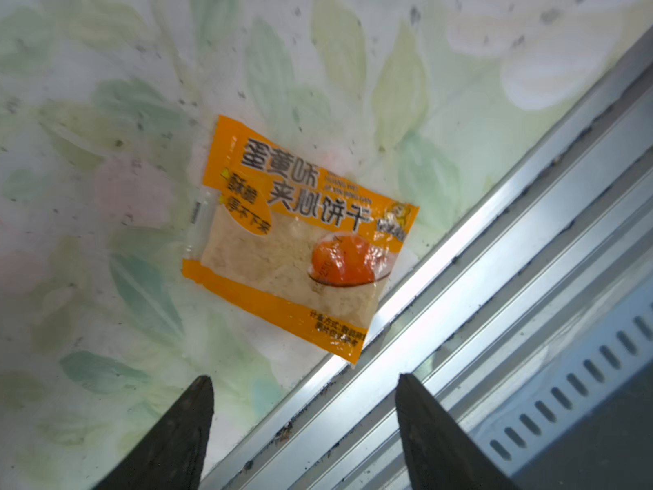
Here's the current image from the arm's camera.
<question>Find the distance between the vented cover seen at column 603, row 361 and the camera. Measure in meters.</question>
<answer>0.157 meters</answer>
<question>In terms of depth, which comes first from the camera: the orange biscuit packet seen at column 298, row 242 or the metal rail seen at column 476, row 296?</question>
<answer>The orange biscuit packet</answer>
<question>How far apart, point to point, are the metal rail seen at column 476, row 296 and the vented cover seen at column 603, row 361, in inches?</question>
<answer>3.0 inches</answer>
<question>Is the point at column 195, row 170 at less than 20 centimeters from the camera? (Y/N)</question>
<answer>Y</answer>
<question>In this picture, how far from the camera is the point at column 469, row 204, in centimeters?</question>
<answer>14.0 centimeters</answer>
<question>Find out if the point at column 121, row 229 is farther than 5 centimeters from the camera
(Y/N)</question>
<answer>Y</answer>
